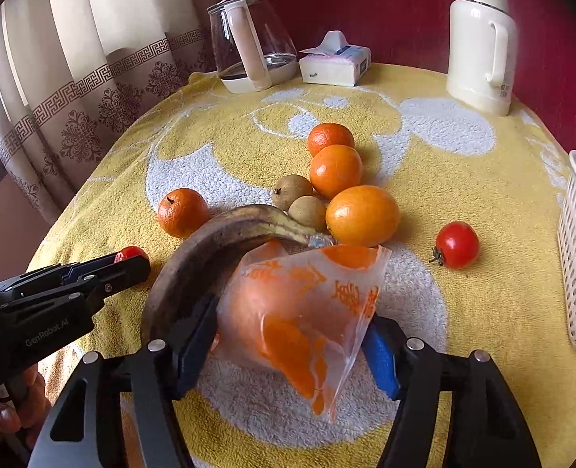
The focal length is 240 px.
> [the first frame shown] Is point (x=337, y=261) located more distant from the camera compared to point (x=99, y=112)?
nope
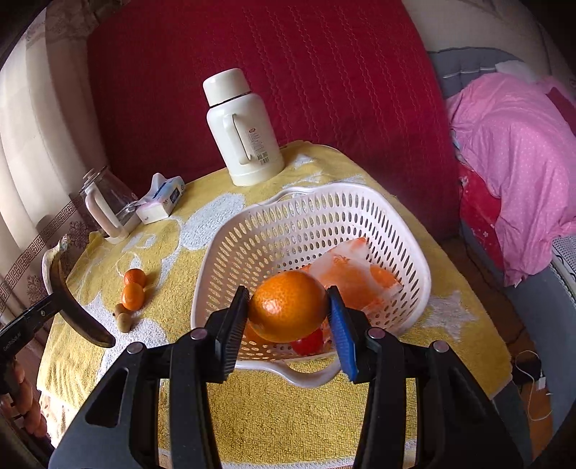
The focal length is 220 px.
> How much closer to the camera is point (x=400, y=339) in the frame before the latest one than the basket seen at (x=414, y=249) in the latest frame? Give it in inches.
2.0 in
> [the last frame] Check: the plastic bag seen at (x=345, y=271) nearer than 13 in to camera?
yep
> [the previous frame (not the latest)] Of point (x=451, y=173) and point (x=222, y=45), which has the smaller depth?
point (x=451, y=173)
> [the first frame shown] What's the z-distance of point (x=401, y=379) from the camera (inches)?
2.4 in
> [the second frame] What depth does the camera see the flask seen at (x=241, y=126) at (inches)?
14.6 in
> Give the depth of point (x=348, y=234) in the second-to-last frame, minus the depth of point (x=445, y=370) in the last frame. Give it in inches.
3.3 in
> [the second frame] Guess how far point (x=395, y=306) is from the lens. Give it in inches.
5.6 in
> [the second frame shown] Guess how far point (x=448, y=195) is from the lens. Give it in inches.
35.3 in
